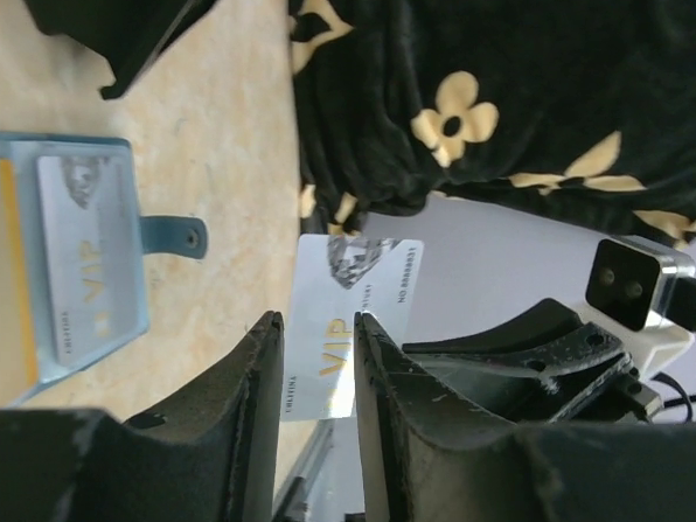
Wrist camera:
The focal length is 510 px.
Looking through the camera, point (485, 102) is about 56 cm away.
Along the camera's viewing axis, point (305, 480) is 67 cm out.
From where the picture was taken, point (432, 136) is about 58 cm away.
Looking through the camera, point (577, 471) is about 3 cm away.
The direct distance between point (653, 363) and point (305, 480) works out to 53 cm.
